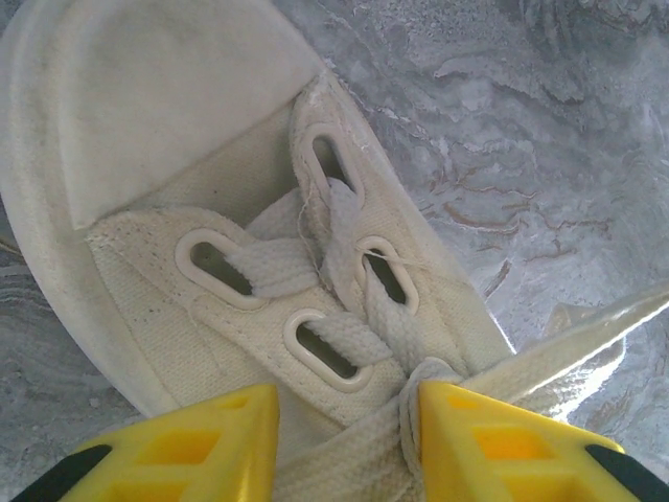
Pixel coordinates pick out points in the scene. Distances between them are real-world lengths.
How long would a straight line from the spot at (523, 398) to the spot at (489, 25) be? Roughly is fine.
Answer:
About 19 cm
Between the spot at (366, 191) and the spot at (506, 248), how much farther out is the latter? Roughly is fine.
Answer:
About 11 cm
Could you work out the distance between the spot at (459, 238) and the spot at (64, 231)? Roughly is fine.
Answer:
About 16 cm
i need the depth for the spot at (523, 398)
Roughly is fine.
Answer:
About 9 cm
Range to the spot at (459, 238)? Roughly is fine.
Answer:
About 19 cm
